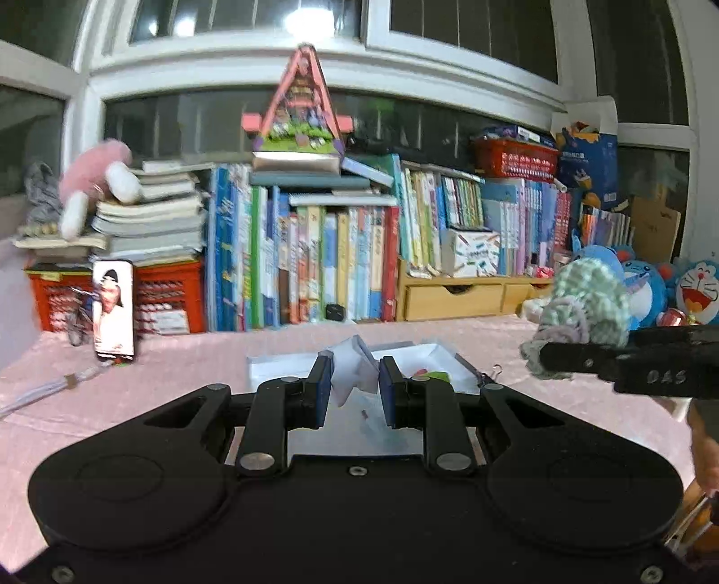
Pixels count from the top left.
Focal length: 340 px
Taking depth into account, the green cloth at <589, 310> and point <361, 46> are 0.734 metres apart.
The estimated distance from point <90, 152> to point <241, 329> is 0.432 metres.
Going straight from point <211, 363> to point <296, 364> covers 0.136 metres.
